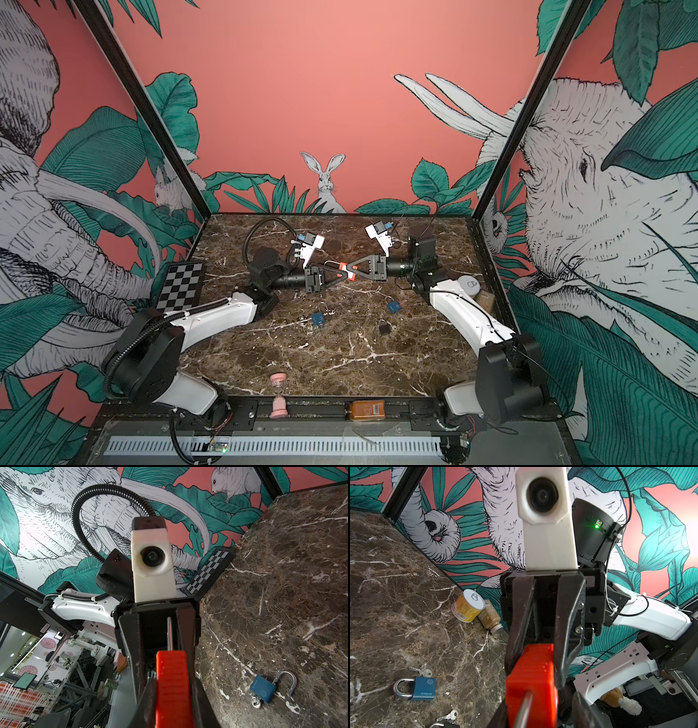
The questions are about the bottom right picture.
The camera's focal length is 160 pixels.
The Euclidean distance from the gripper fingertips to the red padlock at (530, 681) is 3 cm.
